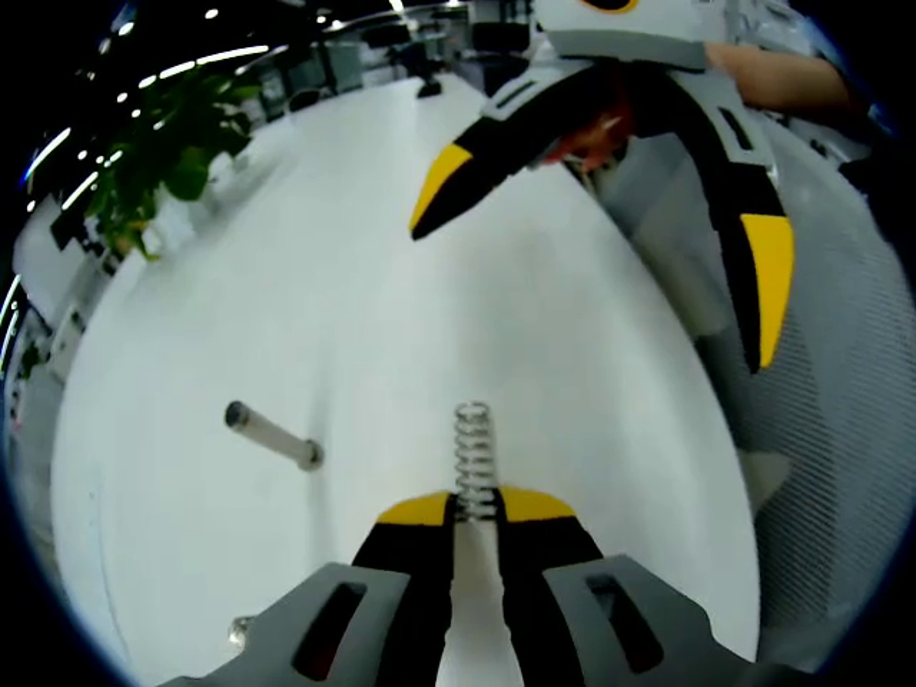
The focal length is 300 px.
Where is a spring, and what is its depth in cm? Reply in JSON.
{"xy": [473, 445], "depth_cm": 13.0}
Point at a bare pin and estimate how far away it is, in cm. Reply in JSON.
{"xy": [274, 437], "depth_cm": 10.2}
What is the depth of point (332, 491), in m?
0.124
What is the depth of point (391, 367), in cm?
15.8
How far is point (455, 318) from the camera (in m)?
0.172
